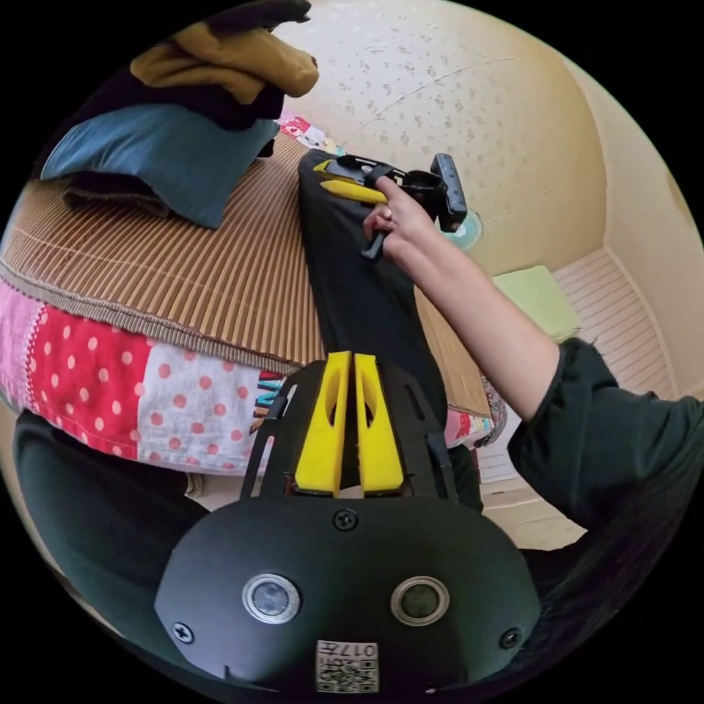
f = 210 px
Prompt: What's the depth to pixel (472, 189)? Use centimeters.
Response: 134.7

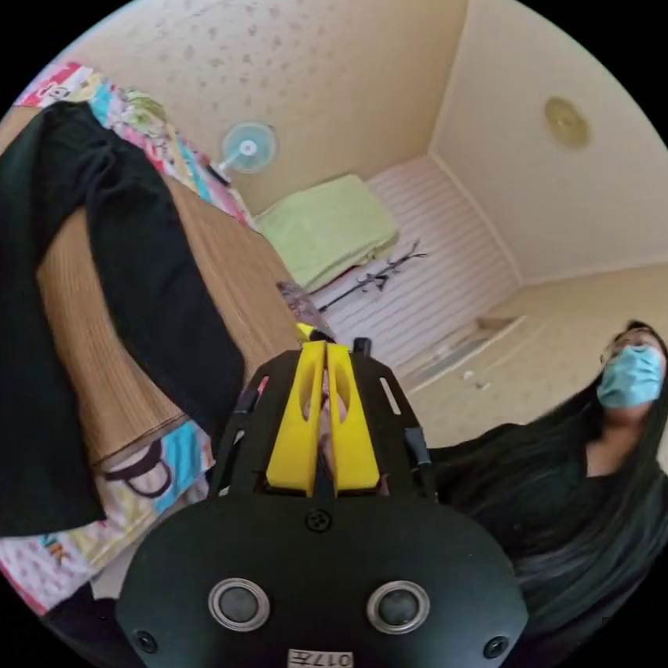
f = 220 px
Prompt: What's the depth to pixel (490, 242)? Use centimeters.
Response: 278.8

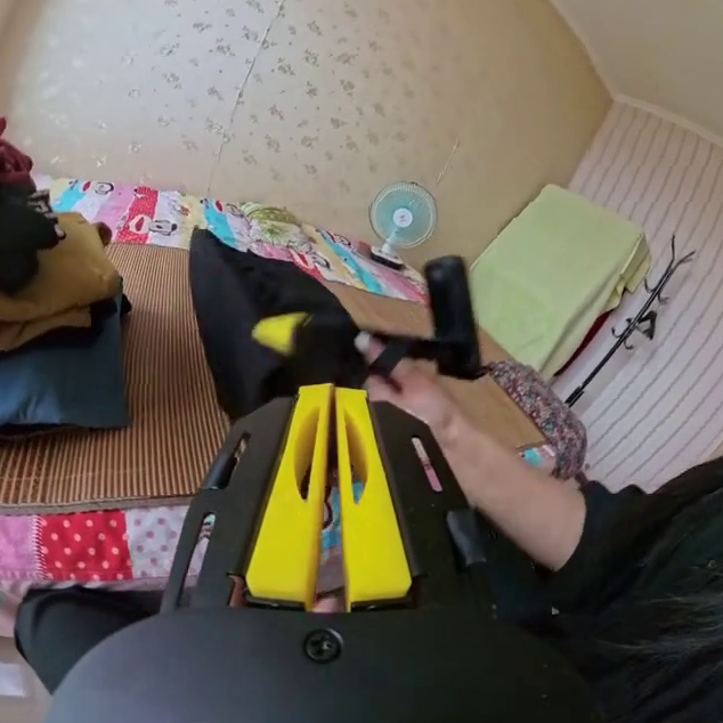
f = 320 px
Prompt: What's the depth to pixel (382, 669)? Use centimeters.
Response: 3.9

